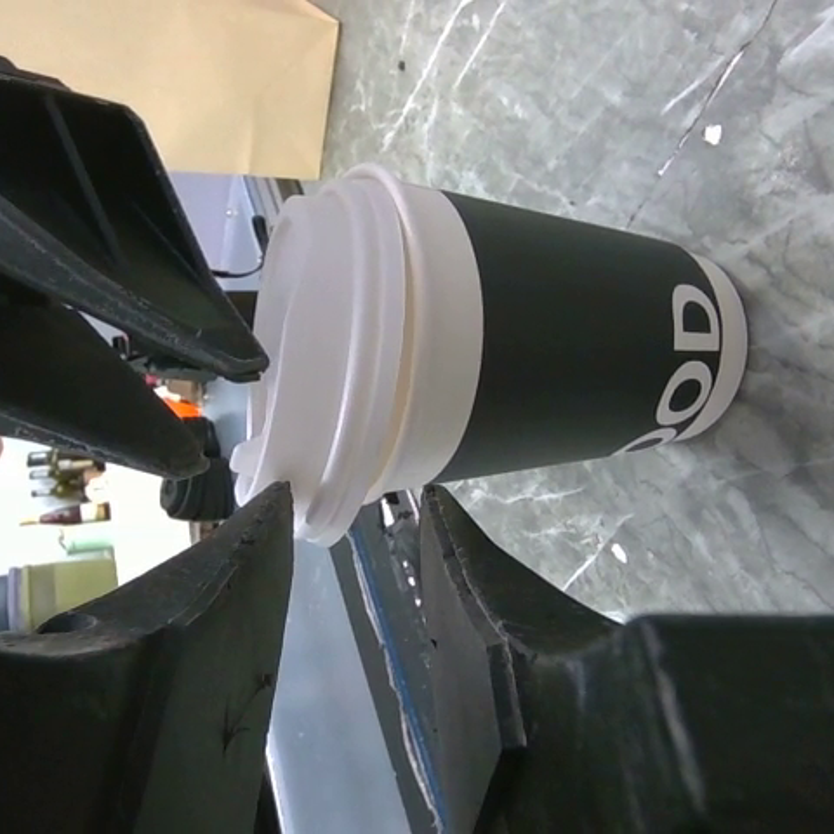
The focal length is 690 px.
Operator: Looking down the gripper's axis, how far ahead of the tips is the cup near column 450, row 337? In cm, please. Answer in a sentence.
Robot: The forward offset of the cup near column 450, row 337 from the gripper's fingertips along the gripper's axis is 1.7 cm.
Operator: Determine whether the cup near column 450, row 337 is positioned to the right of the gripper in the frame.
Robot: yes
